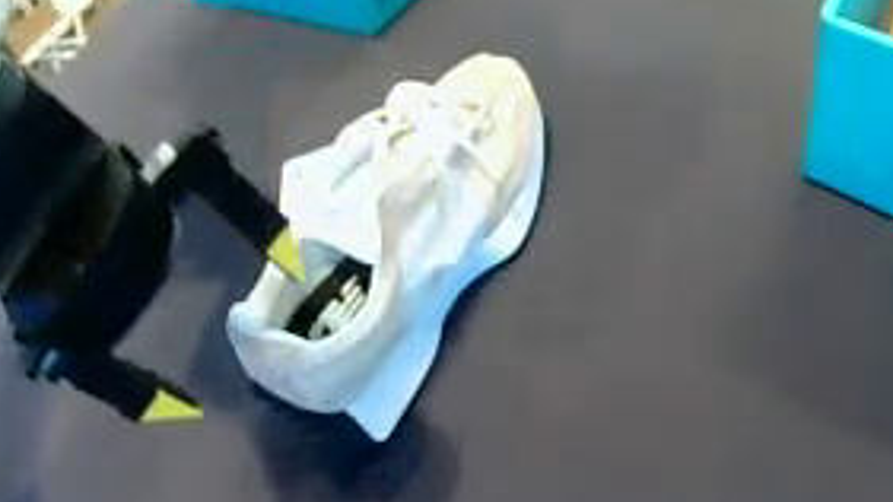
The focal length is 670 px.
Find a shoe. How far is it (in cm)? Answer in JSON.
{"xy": [417, 201], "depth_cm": 37.0}
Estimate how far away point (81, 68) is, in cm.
78.6
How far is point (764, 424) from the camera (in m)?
0.360
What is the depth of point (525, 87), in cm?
44.2
